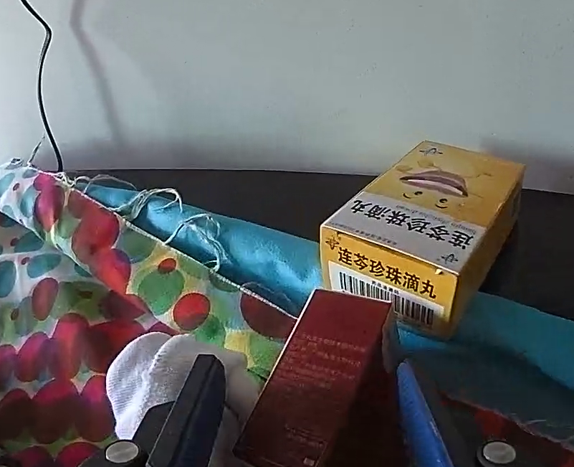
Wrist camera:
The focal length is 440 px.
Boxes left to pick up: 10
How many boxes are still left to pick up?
10 boxes

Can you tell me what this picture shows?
A gripper is reaching around a dark red box, with a yellow box with Chinese writing behind it and a white cloth item and colourful spotted fabric to the left, against a pale wall.

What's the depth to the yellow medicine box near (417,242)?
131 mm.

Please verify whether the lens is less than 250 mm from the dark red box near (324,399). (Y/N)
Y.

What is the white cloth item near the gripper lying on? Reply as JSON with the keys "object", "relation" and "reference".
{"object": "white cloth item", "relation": "on", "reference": "colourful spotted fabric"}

